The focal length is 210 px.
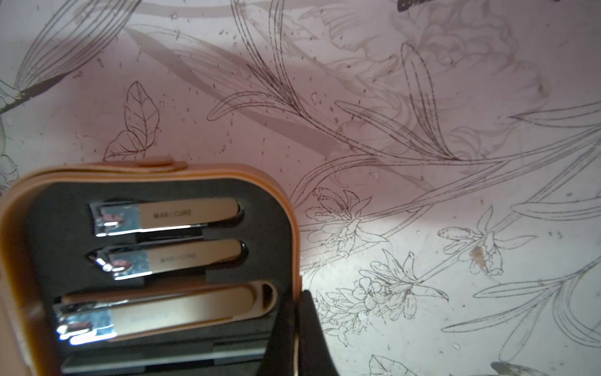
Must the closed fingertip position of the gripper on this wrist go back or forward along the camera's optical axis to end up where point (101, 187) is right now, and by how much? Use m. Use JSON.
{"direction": "back", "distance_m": 0.017}

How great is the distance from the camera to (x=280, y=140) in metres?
0.131

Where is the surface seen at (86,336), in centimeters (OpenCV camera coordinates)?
(-8.5, 5.8, 8.5)

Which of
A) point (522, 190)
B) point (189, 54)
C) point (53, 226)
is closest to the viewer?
point (53, 226)

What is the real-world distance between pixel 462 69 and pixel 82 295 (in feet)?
0.641

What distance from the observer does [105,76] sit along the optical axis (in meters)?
0.147

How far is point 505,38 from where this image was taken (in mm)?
99

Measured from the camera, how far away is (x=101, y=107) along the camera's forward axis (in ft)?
0.501

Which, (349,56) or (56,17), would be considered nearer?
(349,56)

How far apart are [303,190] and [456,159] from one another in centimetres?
8.6

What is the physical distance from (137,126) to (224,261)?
12.3 cm

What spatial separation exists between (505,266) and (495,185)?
0.149 ft

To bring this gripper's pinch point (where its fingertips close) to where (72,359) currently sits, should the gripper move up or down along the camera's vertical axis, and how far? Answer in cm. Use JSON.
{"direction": "down", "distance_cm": 1.9}

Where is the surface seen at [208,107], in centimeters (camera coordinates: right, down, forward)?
(-5.7, -4.6, 13.6)

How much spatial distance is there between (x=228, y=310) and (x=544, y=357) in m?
0.186

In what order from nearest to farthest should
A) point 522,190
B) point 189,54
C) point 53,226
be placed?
point 53,226
point 522,190
point 189,54

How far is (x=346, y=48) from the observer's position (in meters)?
0.114

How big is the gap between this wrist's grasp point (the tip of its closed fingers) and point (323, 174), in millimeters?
68

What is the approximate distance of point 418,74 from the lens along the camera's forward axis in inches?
4.31

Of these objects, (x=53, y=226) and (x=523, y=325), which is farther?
(x=523, y=325)

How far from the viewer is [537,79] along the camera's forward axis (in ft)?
0.328

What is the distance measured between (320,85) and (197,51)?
0.079 m

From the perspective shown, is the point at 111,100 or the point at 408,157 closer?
the point at 408,157

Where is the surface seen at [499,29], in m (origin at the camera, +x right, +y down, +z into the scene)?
(0.096, -0.068, 0.099)

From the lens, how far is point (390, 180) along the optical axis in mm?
123

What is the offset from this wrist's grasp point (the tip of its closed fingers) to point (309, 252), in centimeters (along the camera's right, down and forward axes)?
(0.9, -0.7, 4.7)

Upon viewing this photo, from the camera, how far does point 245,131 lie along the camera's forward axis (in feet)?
0.441
